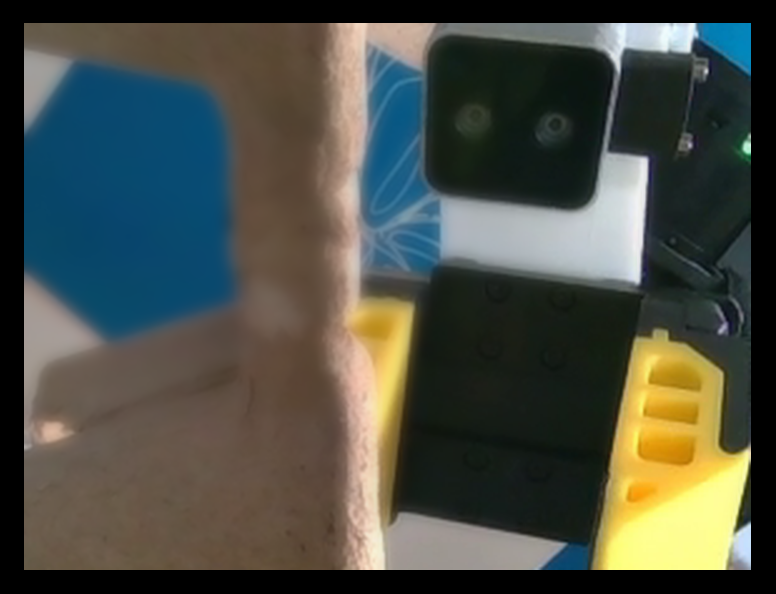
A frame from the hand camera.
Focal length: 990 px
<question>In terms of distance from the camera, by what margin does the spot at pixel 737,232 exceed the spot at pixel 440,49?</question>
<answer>approx. 3.7 inches</answer>
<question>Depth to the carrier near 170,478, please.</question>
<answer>approx. 3.8 inches</answer>
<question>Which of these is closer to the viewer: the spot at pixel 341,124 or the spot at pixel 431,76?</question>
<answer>the spot at pixel 341,124</answer>
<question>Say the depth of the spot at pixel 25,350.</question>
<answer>approx. 32.1 inches</answer>
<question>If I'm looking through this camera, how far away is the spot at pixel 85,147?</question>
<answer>approx. 30.5 inches</answer>
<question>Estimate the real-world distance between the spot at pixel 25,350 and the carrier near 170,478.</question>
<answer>approx. 30.5 inches</answer>
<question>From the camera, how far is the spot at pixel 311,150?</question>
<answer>approx. 3.2 inches</answer>
